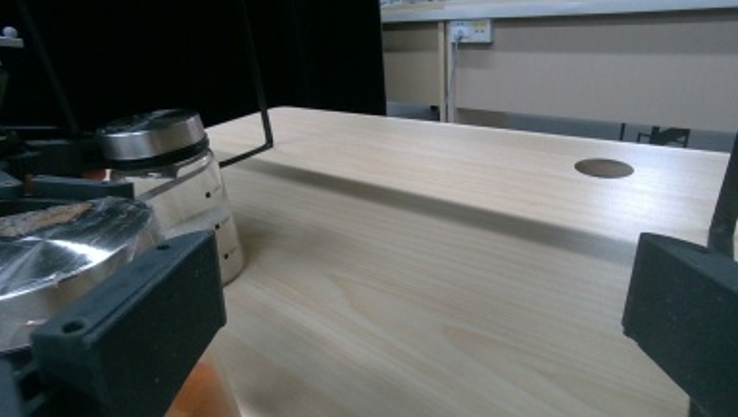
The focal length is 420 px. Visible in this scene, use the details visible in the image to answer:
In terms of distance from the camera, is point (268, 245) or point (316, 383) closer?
point (316, 383)

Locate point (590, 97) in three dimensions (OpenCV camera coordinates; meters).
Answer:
(0.772, -0.388, 1.428)

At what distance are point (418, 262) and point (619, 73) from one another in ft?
4.680

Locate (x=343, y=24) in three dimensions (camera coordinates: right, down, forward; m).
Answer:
(-0.082, -0.592, 1.352)

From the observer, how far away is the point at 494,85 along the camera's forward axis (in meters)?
1.620

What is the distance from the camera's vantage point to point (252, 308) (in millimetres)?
235

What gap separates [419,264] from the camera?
260mm

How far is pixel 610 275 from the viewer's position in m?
0.232

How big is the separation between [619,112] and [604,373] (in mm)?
1489

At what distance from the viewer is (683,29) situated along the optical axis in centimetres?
120.4

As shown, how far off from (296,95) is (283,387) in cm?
130.2

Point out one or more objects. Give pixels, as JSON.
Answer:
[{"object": "steel-lidded jar", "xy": [164, 177]}]

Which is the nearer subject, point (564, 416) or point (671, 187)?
point (564, 416)

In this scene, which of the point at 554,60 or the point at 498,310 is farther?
the point at 554,60

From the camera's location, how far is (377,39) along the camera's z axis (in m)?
1.435

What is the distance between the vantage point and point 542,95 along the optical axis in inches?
59.99

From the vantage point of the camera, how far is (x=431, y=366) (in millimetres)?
185

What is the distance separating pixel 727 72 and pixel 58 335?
1.615 m
